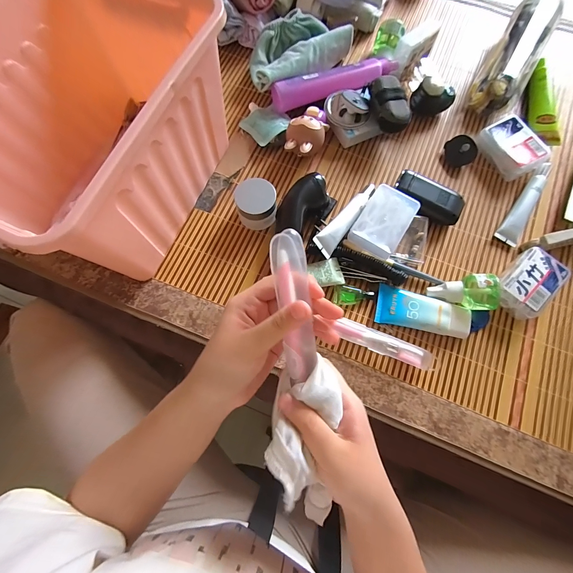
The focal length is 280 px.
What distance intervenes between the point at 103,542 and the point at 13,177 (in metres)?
0.403

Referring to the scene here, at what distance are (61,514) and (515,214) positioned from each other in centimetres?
61.5

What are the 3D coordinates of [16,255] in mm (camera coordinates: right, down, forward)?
(-357, -41, 372)

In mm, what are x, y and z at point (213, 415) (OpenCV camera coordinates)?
(-60, 107, 233)

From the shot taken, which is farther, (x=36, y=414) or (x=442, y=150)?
(x=442, y=150)

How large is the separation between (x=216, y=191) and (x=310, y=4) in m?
0.351

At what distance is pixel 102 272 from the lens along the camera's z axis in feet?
1.225

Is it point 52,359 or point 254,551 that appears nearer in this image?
point 254,551

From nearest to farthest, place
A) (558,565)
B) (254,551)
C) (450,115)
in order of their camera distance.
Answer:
(254,551) < (558,565) < (450,115)

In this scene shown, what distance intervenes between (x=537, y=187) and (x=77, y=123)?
2.096 feet

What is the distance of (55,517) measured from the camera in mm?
244

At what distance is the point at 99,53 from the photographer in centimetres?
36.0

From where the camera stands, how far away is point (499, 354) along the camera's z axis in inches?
13.93

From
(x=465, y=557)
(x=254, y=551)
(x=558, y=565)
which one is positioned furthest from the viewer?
(x=465, y=557)

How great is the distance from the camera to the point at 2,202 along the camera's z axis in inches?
13.41

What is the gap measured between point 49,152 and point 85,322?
22.7cm

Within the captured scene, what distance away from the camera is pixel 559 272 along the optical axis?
0.347m

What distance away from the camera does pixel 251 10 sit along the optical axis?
0.440 meters

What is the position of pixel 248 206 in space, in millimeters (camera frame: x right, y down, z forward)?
(-49, -101, 356)

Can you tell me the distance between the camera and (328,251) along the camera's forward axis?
1.169ft

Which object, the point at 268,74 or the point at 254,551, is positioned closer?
the point at 254,551

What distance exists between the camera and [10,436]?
29.46 inches

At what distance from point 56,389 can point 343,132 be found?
52.0 centimetres
